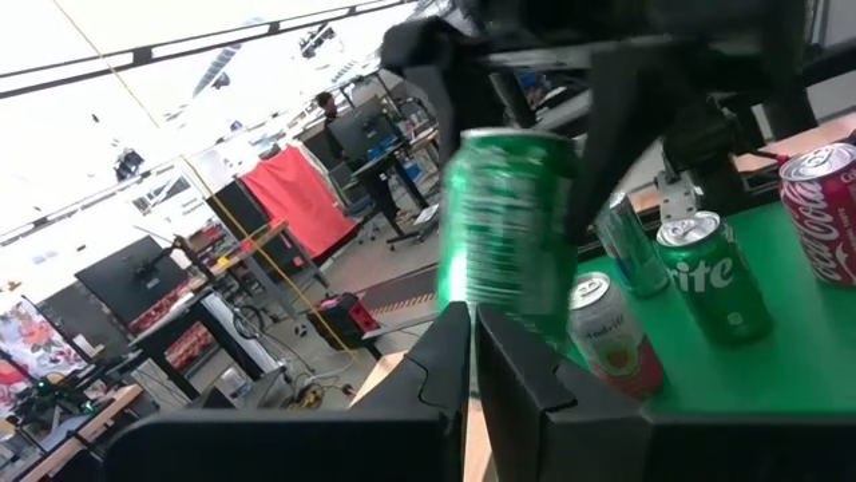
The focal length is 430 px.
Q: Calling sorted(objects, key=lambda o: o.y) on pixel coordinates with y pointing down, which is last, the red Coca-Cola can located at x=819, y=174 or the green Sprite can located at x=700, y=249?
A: The green Sprite can
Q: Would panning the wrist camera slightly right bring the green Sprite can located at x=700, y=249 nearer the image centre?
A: Yes
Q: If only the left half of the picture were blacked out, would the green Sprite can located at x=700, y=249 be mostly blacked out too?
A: No
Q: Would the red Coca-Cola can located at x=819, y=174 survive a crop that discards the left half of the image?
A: Yes
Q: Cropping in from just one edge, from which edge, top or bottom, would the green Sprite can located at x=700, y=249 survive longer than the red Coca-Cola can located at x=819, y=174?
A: Top
